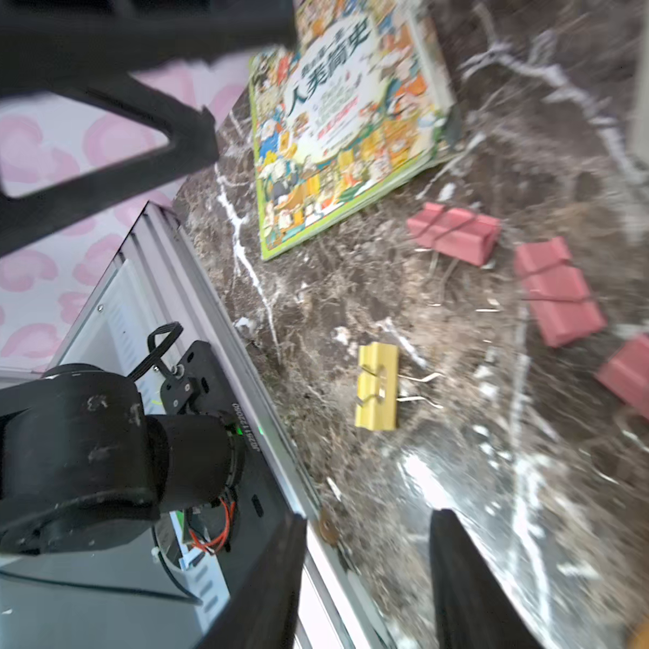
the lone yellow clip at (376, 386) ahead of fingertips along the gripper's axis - 5 inches
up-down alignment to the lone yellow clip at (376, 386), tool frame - 2 inches down
